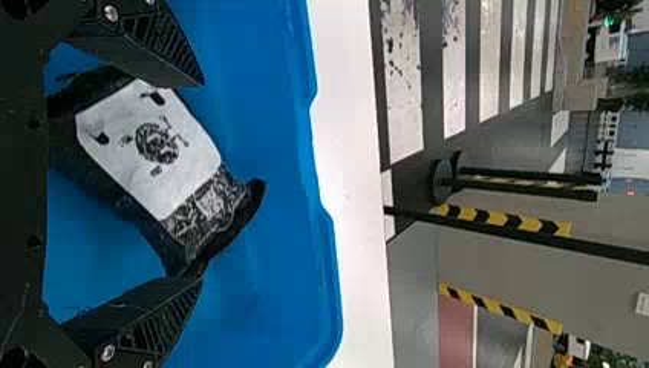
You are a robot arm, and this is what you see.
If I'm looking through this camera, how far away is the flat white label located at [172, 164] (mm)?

Approx. 182 millimeters

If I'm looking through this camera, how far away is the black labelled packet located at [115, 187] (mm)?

Approx. 168 millimeters

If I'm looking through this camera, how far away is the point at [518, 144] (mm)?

Approx. 3978 millimeters

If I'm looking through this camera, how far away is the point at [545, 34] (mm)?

Approx. 4483 millimeters

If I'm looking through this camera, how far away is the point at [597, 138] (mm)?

Approx. 9859 millimeters

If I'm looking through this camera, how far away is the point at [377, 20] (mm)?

Approx. 1631 millimeters

